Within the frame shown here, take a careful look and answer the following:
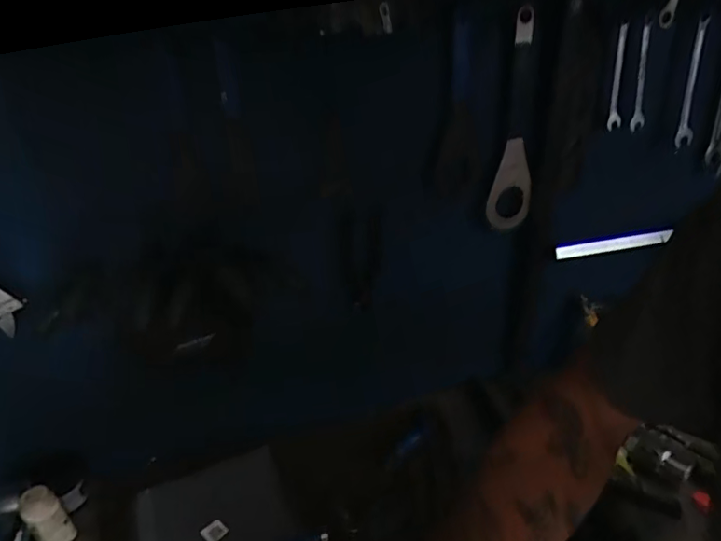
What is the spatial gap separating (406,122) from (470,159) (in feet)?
0.346

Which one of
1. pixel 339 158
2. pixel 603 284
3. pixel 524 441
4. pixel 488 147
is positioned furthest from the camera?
pixel 603 284

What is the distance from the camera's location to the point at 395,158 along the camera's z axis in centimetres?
74.5

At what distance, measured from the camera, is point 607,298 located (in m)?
0.844

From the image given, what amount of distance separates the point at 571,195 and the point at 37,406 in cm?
74.5

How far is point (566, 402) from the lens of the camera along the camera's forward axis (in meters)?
0.394

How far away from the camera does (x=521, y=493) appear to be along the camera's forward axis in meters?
0.351

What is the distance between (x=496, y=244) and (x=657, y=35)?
33.2cm

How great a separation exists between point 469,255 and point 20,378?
23.22 inches

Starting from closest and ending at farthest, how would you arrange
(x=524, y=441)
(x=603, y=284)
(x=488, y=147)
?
(x=524, y=441)
(x=488, y=147)
(x=603, y=284)

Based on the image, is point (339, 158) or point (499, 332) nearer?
point (339, 158)

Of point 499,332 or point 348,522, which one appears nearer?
point 348,522

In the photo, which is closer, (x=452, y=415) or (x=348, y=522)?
(x=348, y=522)

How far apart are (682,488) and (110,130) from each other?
0.783 m

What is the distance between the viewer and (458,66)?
646 millimetres

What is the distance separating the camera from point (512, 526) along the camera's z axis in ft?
1.124

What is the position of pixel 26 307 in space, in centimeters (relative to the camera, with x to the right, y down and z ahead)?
(-36.8, 4.1, 59.5)

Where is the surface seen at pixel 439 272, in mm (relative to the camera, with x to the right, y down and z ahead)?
(115, 3, 770)

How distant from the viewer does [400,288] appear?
2.496 feet

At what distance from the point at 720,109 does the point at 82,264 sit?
85.2 cm

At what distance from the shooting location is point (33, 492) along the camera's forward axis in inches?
24.55

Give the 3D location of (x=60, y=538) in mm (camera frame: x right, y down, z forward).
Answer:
(-357, 319, 637)

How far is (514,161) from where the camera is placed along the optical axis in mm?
697
